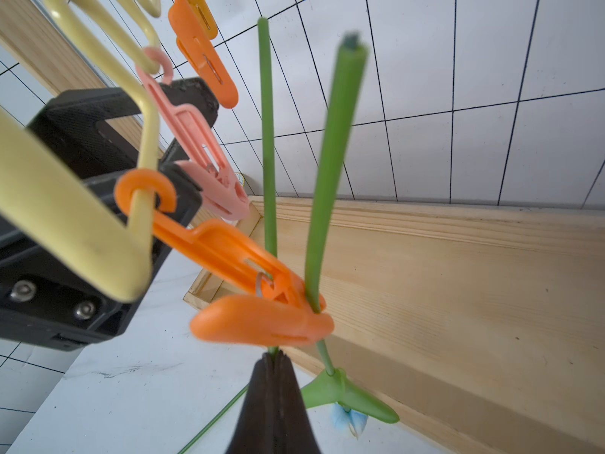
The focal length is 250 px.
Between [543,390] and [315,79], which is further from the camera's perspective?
[315,79]

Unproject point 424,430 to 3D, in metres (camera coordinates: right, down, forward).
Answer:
(0.101, 0.160, 0.228)

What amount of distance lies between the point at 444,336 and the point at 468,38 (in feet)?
0.961

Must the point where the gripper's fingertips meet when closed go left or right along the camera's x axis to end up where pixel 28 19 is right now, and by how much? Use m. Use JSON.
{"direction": "left", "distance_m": 0.254}

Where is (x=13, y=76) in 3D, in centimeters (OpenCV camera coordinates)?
(-56.9, -27.5, 43.0)

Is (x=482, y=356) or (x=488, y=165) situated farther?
(x=488, y=165)

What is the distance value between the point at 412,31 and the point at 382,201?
0.252 meters

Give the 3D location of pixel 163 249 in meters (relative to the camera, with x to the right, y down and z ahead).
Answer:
(-0.049, 0.007, 0.083)

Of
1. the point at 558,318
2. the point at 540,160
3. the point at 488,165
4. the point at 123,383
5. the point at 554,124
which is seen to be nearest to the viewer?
the point at 558,318

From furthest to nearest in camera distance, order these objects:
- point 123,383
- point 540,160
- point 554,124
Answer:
point 123,383, point 540,160, point 554,124

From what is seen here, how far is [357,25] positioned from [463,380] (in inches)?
14.70

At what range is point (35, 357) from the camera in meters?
0.492

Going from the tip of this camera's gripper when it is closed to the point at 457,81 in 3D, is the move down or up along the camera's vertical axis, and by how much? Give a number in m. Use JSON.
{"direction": "up", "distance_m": 0.204}

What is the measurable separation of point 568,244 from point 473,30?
0.227m

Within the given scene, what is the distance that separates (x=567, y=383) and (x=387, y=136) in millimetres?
308

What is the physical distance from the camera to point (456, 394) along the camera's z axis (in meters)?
0.271

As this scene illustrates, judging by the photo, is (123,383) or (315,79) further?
(123,383)

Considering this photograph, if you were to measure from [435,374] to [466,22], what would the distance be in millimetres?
333

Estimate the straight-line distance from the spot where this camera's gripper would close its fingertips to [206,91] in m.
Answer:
0.121

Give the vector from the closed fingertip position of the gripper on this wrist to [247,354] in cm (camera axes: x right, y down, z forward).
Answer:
(-7.4, 13.1, 28.4)

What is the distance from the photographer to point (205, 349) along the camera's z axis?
41.1cm

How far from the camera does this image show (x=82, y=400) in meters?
0.438

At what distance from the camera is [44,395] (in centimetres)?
51.1

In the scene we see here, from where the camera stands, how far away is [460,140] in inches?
14.07

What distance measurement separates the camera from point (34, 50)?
0.220 metres

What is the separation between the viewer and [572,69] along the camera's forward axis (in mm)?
270

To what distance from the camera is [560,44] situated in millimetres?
261
